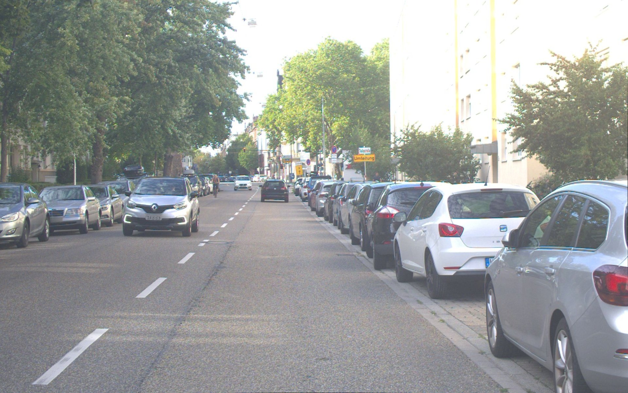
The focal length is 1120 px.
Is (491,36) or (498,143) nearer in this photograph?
(498,143)

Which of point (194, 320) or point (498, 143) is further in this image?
point (498, 143)

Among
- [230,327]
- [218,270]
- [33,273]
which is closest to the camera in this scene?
[230,327]

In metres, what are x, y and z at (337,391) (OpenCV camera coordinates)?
(0.18, 1.44, 8.15)

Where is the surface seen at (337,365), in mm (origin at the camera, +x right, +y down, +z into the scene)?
(208, 1421, 9245)

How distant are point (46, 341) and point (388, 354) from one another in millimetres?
3200

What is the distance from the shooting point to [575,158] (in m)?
31.8

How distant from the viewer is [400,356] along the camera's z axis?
32.0ft

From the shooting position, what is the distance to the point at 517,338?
30.1ft

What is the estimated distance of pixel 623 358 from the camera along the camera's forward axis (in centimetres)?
606

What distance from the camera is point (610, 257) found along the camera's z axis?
6366 mm

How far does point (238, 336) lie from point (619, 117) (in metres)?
21.5

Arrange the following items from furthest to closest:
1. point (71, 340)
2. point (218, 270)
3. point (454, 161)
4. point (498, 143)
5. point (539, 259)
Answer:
point (454, 161) → point (498, 143) → point (218, 270) → point (71, 340) → point (539, 259)

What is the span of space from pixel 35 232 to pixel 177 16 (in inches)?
1719

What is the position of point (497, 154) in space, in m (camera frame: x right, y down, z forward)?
(9.77, -1.99, 59.21)

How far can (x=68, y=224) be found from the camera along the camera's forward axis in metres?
31.5

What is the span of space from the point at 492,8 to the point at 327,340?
50841 millimetres

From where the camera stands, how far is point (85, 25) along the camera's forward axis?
4149cm

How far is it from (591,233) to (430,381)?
1.98 metres

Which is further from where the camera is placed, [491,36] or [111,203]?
[491,36]

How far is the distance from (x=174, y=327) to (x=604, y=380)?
6.05 metres

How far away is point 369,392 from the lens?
812 centimetres

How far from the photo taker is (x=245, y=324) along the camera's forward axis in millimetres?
11769
